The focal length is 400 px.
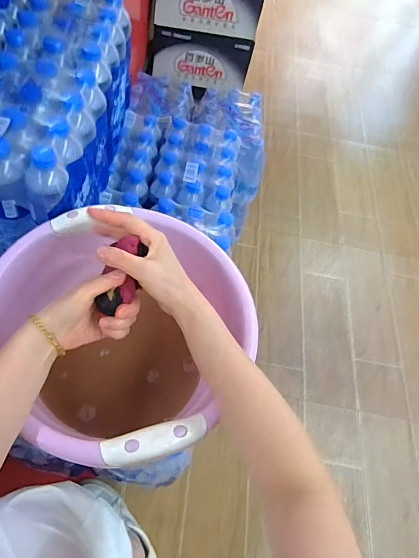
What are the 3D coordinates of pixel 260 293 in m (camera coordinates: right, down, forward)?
(0.155, 0.053, 1.343)

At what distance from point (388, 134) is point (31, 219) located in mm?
1791

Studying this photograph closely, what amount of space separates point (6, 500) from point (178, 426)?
0.29 meters

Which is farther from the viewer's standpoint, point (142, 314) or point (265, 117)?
point (265, 117)

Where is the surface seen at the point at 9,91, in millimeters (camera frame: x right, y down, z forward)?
(-291, -269, 558)

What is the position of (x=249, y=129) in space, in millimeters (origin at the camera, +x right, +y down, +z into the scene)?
(98, -404, 1144)

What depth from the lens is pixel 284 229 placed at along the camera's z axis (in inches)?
59.36

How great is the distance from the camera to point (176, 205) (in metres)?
0.82

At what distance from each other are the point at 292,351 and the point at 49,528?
88.7cm

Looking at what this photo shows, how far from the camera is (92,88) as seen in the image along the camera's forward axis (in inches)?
24.87

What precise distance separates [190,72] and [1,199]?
116.6 cm

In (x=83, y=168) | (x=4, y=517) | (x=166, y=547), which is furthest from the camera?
(x=166, y=547)

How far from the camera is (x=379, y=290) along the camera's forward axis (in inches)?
55.70

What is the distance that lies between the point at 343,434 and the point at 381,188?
3.288 feet

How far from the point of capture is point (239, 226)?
4.328 feet

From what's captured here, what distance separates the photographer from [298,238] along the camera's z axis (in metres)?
1.50

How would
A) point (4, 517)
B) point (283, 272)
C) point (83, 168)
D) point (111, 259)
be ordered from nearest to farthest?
point (111, 259), point (4, 517), point (83, 168), point (283, 272)

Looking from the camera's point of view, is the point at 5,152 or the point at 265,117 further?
the point at 265,117

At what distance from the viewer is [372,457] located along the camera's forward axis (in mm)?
1091

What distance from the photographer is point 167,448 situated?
16.36 inches

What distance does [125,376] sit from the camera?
57.7 cm

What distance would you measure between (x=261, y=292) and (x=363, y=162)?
81.5 centimetres

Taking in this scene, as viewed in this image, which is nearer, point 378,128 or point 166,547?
point 166,547
